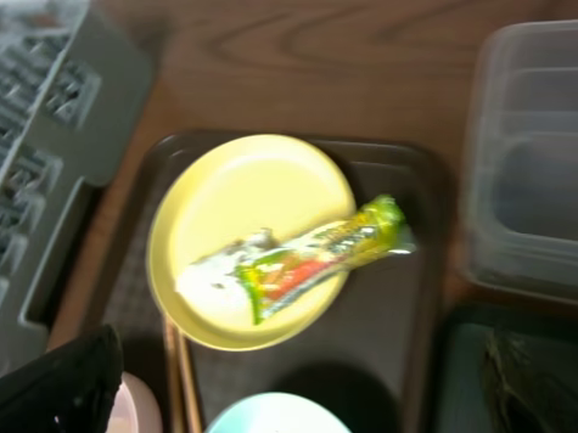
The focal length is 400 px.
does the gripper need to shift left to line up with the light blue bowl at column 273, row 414 Yes
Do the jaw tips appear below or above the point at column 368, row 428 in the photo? Above
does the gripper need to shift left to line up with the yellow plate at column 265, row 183 Yes
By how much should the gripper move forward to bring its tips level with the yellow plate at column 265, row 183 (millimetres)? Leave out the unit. 264
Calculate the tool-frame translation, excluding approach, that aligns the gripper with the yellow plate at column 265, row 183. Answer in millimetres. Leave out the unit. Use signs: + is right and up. (-29, -49)
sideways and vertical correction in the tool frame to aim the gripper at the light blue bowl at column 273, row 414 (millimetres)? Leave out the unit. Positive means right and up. (-16, -166)
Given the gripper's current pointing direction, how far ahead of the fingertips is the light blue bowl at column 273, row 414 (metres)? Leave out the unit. 0.119
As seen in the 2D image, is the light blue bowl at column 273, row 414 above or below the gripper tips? Below
